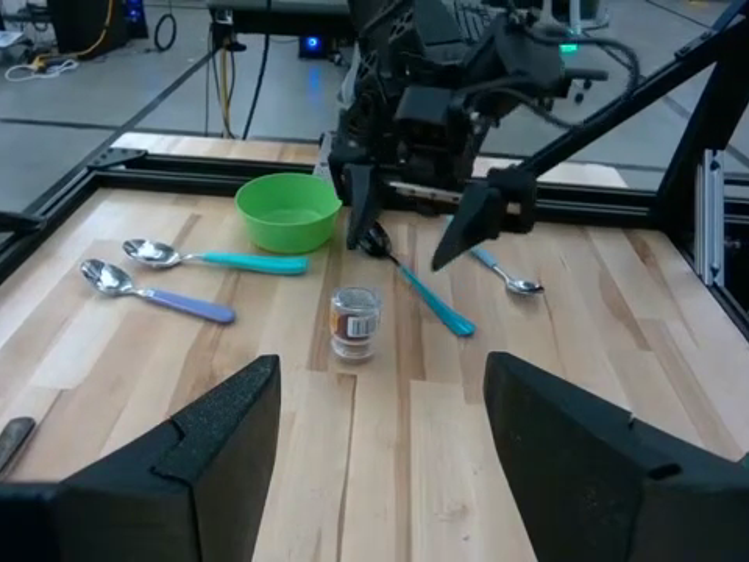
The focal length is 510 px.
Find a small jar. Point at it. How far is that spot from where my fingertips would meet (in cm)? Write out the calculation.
Where the fingertips would meet: at (385, 374), depth ≈ 11.0 cm
Small jar: at (356, 306), depth ≈ 40.3 cm
Ahead = object depth - fingertip depth = 40.3 - 11.0 = 29.3 cm
Right of the fingertips ≈ 0.4 cm
Down from the fingertips ≈ -0.3 cm
Total distance = √(ahead² + right² + down²) = √(29.3² + 0.4² + (-0.3)²) = 29.3 cm
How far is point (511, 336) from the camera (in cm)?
46.4
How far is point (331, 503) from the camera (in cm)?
33.2
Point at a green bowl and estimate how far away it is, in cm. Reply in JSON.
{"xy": [287, 202], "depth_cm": 60.3}
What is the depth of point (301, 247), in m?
0.54
